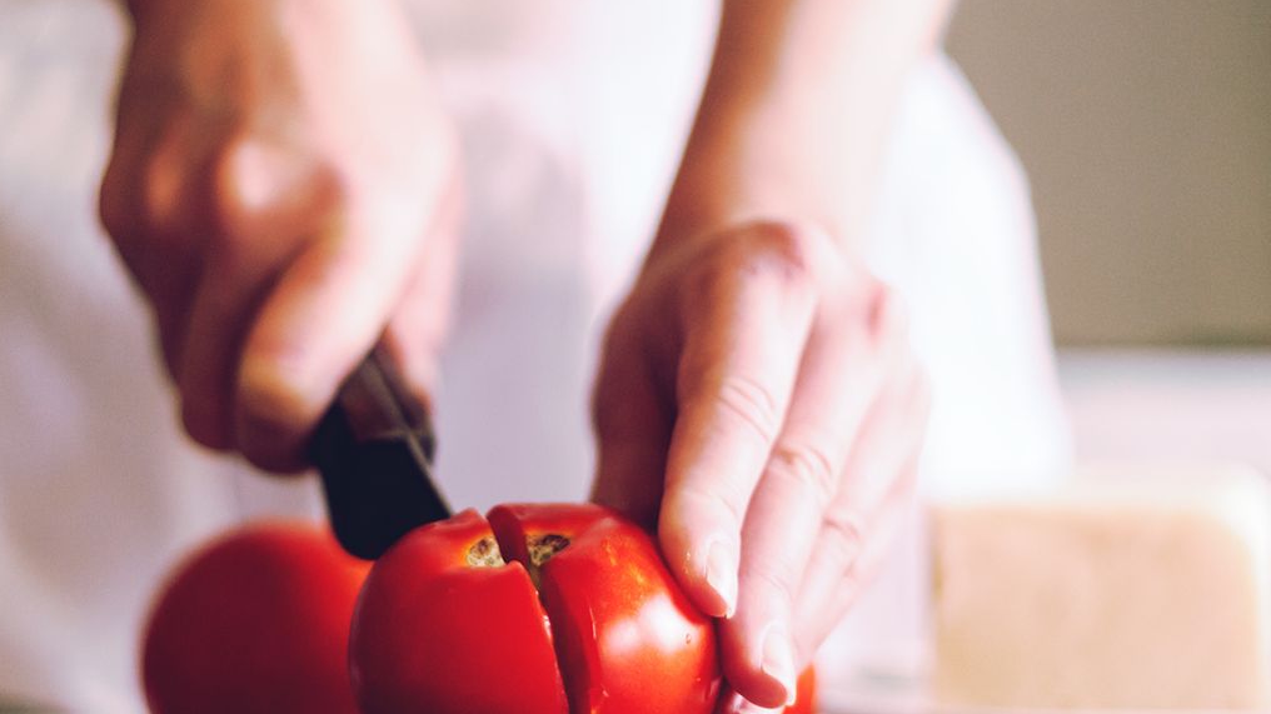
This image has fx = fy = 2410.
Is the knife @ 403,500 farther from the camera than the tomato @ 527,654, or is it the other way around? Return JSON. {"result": "knife"}
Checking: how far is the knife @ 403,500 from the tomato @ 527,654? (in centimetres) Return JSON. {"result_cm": 8.7}
